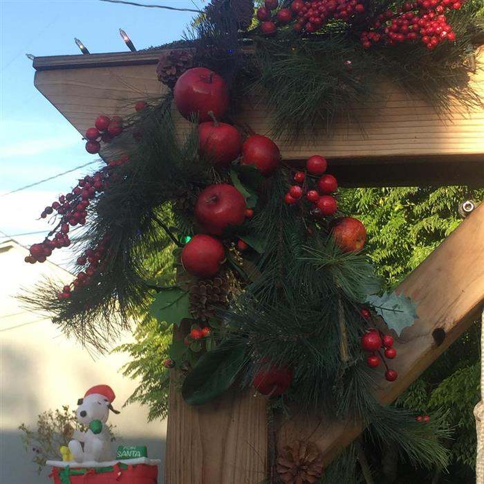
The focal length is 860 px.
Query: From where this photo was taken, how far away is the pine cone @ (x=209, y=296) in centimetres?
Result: 113.5 cm.
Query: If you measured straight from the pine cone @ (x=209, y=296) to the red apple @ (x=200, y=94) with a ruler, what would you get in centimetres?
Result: 27.3 cm.
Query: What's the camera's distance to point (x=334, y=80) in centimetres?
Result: 113.6 cm.
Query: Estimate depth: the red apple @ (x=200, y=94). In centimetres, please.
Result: 116.3 cm.
